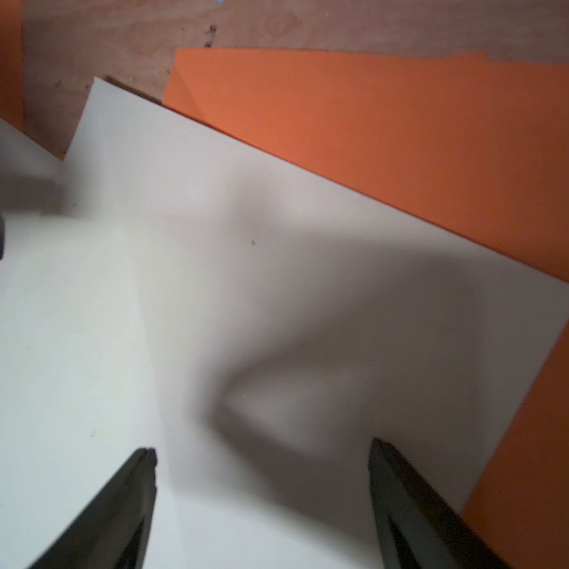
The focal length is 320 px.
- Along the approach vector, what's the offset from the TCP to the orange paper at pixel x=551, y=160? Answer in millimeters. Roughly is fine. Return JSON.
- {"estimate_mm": 34}
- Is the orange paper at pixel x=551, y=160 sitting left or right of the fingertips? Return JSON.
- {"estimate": "right"}
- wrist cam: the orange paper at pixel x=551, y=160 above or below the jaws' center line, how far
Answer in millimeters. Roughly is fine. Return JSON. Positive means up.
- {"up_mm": 76}
